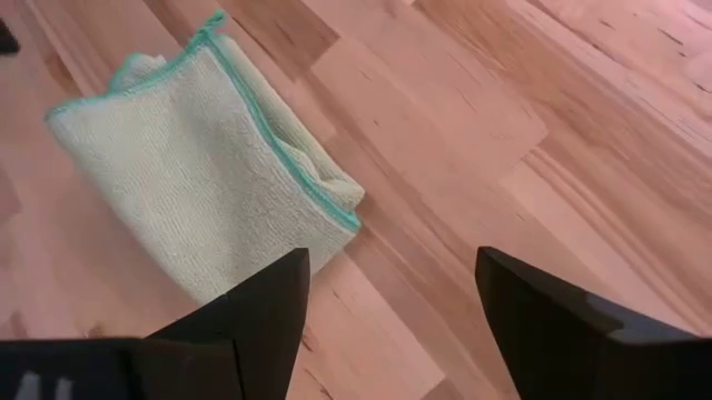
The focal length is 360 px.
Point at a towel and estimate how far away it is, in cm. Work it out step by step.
Pixel: (204, 126)
Opposite edges: (133, 230), (288, 108)
Apparent size = sqrt((288 - 133)**2 + (230 - 108)**2) = 197 px
Actual size ~ 12.3 cm
Distance = focal length * actual size / apparent size = 360 * 12.3 / 197 = 22.5 cm
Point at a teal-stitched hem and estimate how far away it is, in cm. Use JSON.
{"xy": [339, 212], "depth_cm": 20.3}
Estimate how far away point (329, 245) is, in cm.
20.5
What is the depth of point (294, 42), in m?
0.252
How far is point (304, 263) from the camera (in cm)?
9.7
